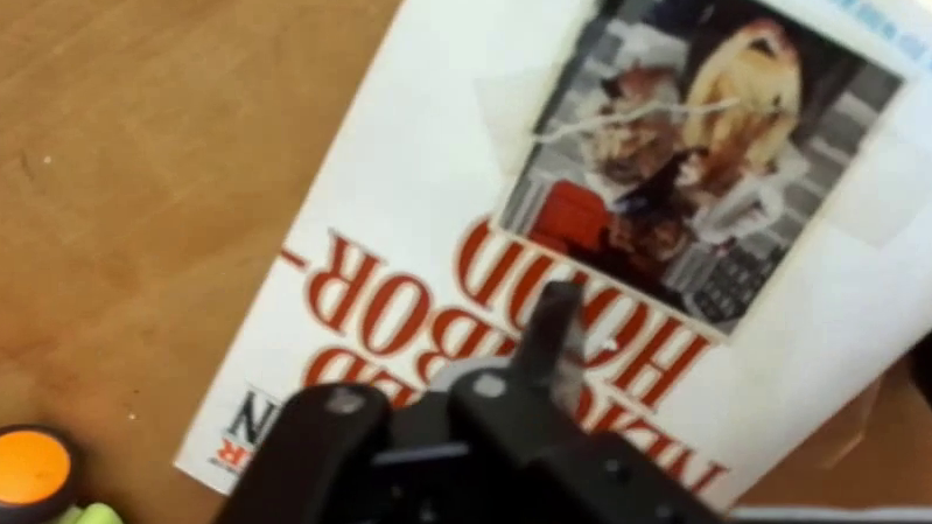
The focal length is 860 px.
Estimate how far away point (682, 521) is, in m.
0.086
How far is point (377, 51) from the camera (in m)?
0.161
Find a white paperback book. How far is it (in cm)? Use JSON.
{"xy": [691, 114], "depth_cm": 14.1}
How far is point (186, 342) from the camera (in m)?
0.209
